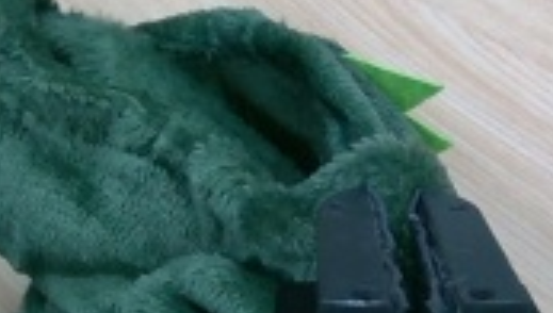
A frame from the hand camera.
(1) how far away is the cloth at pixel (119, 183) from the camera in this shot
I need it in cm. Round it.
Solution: 13 centimetres
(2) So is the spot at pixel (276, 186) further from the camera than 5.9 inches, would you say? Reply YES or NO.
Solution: NO
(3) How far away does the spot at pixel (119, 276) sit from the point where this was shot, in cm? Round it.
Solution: 13 centimetres
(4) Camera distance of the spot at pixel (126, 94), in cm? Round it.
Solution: 14 centimetres
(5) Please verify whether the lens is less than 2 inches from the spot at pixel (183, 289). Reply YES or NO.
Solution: NO
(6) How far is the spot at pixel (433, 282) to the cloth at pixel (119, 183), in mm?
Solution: 65 millimetres
